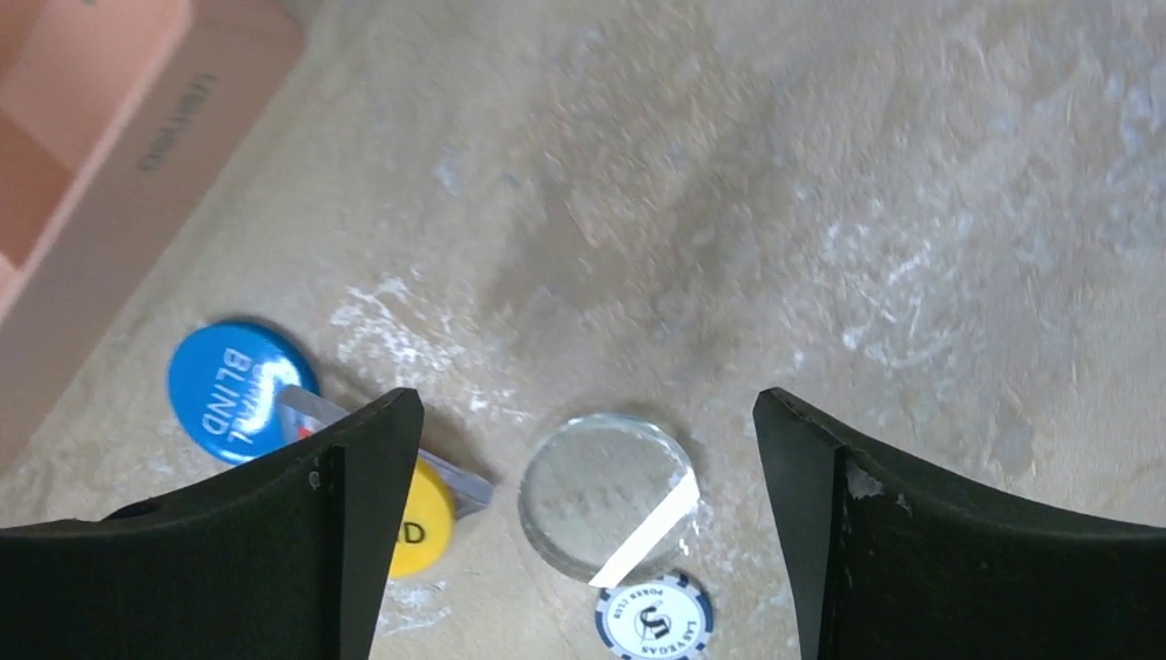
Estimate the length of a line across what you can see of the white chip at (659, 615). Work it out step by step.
Actual size: about 4.0 cm
Edge pixels: (596, 615), (712, 615)
Size in pixels = 712 - 596 = 116 px
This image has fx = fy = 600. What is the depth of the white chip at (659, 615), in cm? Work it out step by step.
Distance from the camera = focal length * actual size / size in pixels = 600 * 4.0 / 116 = 20.7 cm
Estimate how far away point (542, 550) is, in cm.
20.1
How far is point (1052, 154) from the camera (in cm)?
15.1
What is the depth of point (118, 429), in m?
0.206
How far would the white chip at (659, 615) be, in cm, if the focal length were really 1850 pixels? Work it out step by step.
Distance from the camera = focal length * actual size / size in pixels = 1850 * 4.0 / 116 = 63.8 cm
